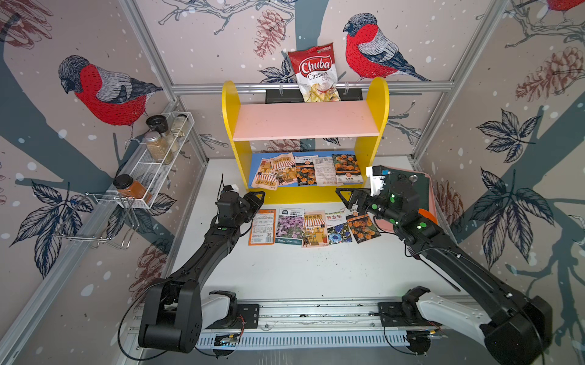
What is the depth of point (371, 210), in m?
0.65
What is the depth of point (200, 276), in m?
0.47
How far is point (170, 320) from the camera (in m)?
0.42
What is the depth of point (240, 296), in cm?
80.2
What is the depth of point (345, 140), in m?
1.22
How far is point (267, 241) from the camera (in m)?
0.92
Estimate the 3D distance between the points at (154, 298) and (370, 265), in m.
0.72
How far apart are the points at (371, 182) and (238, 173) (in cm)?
50.1
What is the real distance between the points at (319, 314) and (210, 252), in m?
0.46
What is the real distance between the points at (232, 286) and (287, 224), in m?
0.31
